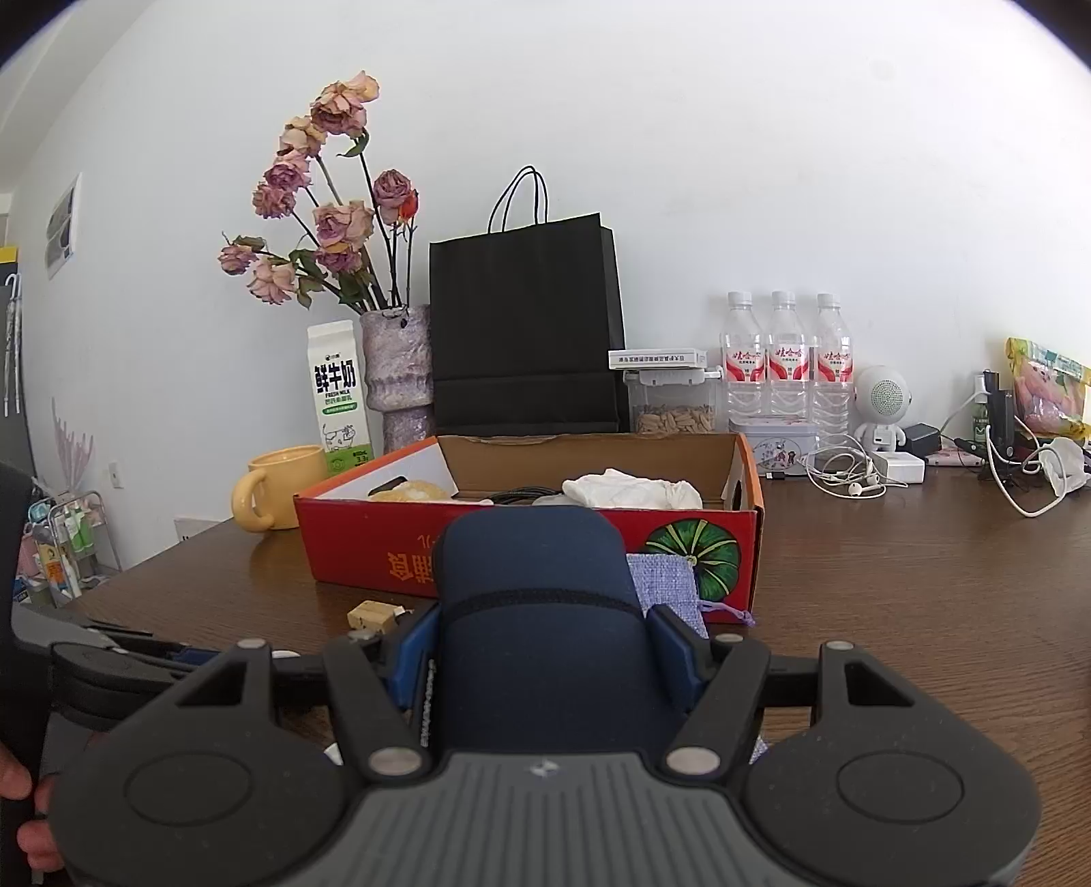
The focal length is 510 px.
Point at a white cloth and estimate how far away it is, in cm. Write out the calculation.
Position in the image: (615, 488)
Endpoints: (562, 487), (696, 491)
Apparent size = √((696 − 562)² + (491 − 487)²) = 134 px
Actual size ≈ 9.6 cm
Distance = focal length × actual size ÷ apparent size = 510 × 9.6 ÷ 134 = 36.5 cm
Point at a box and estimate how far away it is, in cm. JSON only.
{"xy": [361, 543], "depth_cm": 33.7}
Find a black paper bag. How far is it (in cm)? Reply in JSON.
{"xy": [524, 303], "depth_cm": 61.3}
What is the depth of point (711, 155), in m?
0.576
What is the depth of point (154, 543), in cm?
121.3
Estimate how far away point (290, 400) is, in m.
0.892
